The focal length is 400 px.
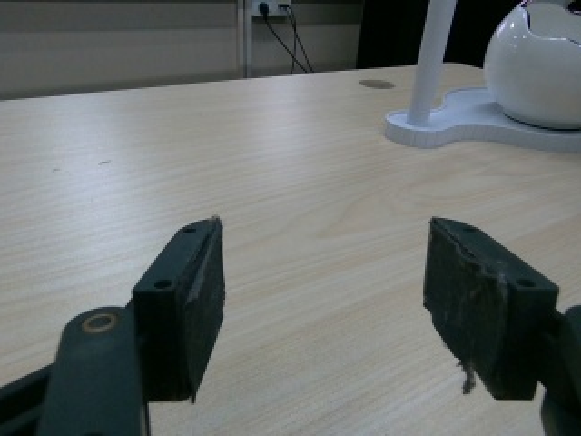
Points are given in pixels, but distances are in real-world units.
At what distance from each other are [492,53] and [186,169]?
0.300m

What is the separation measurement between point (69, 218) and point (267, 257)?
0.120 meters

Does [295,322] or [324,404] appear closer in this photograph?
[324,404]

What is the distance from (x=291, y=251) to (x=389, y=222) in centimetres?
6.8

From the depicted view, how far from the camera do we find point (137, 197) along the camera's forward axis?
0.832 feet

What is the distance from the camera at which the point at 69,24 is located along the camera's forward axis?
135.5 centimetres

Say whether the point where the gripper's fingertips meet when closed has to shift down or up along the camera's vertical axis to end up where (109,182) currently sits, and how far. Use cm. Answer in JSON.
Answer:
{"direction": "up", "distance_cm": 3.1}

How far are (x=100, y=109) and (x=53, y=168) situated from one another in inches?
5.28

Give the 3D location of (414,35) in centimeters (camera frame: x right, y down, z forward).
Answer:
(43.1, -63.2, 135.5)

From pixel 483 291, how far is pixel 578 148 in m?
0.362

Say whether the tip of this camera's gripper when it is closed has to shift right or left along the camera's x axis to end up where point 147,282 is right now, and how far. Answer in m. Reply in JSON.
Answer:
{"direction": "left", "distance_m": 0.036}

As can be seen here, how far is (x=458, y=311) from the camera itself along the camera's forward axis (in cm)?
8.6

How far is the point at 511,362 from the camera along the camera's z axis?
0.071 metres

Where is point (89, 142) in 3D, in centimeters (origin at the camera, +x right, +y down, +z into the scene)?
(-16.4, -6.2, 32.2)

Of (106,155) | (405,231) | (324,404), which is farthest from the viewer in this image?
(106,155)

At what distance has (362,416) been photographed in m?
0.135

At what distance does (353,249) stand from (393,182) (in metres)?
0.092

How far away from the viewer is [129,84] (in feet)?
5.067

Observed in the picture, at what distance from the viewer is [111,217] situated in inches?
9.13

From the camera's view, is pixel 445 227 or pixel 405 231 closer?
pixel 445 227

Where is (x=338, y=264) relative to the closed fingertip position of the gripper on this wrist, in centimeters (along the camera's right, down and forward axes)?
(1.4, 1.7, 9.1)

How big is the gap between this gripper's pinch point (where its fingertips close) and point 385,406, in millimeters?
69

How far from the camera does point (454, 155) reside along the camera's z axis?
33.6cm

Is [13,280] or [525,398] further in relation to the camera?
[13,280]

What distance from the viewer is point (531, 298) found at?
0.068 m

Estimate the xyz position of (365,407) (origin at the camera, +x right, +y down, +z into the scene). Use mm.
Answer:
(27, 67, 138)

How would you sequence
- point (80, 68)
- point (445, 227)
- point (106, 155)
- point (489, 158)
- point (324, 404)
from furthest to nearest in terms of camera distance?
point (80, 68)
point (489, 158)
point (106, 155)
point (324, 404)
point (445, 227)
